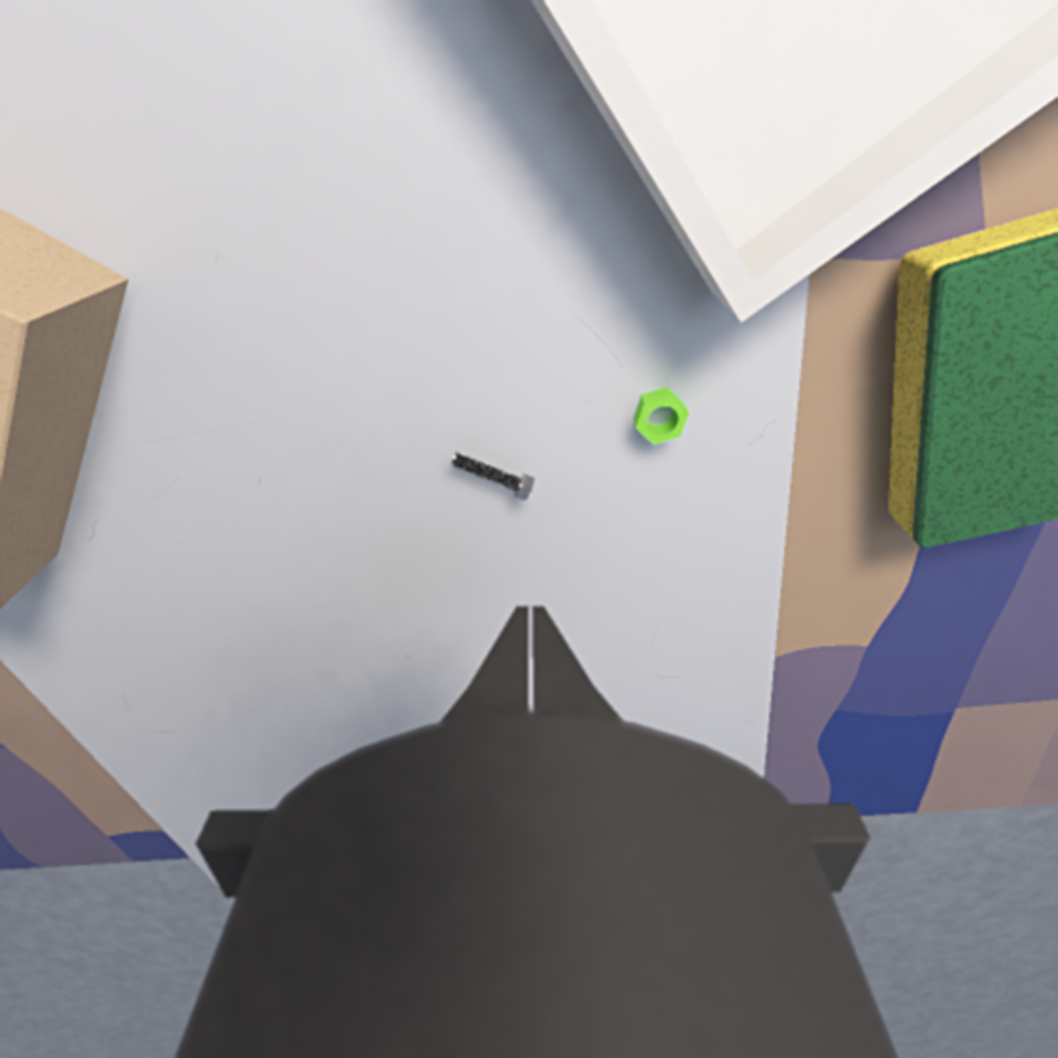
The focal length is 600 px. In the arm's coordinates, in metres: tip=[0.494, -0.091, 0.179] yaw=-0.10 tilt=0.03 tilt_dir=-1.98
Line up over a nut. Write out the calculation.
Nut: at (667, 427)
Going straight down, the gripper lands at: (530, 429)
Gap right in the image ≈ 0.048 m
Gap up in the image ≈ 0.002 m
Image right, in the arm's axes = (cos(yaw), sin(yaw)) = (cos(-0.10), sin(-0.10)) = (0.995, -0.100)
Image up, in the arm's axes = (-sin(yaw), cos(yaw)) = (0.100, 0.995)
Move = gap right × image right + gap up × image up = 0.048 × (0.995, -0.100) + 0.002 × (0.100, 0.995) = (0.048, -0.003) m
Target = tip + move = (0.494, -0.091) + (0.048, -0.003) = (0.542, -0.094) m
Distance to move = √(0.048² + (-0.003)²) = 0.048 m
Lined up already (within 0.02 m)? 0.048 ≥ 0.02, so no
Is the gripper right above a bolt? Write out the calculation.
Bolt: at (495, 475)
Going straight down, the gripper lands at: (530, 429)
Gap right in the image ≈ -0.014 m
Gap up in the image ≈ -0.015 m
Image right, in the arm's axes = (cos(yaw), sin(yaw)) = (cos(-0.10), sin(-0.10)) = (0.995, -0.100)
Image up, in the arm's axes = (-sin(yaw), cos(yaw)) = (0.100, 0.995)
Move = gap right × image right + gap up × image up = -0.014 × (0.995, -0.100) + (-0.015) × (0.100, 0.995) = (-0.015, -0.014) m
Target = tip + move = (0.494, -0.091) + (-0.015, -0.014) = (0.479, -0.105) m
Distance to move = √((-0.015)² + (-0.014)²) = 0.021 m
Lined up (within 0.02 m)? 0.021 ≥ 0.02, so no
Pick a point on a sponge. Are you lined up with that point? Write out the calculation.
Sponge: at (977, 384)
Going straight down, the gripper lands at: (530, 429)
Gap right in the image ≈ 0.134 m
Gap up in the image ≈ 0.025 m
Image right, in the arm's axes = (cos(yaw), sin(yaw)) = (cos(-0.10), sin(-0.10)) = (0.995, -0.100)
Image up, in the arm's axes = (-sin(yaw), cos(yaw)) = (0.100, 0.995)
Move = gap right × image right + gap up × image up = 0.134 × (0.995, -0.100) + 0.025 × (0.100, 0.995) = (0.136, 0.011) m
Target = tip + move = (0.494, -0.091) + (0.136, 0.011) = (0.630, -0.080) m
Distance to move = √(0.136² + 0.011²) = 0.136 m
Lined up (within 0.02 m)? 0.136 ≥ 0.02, so no
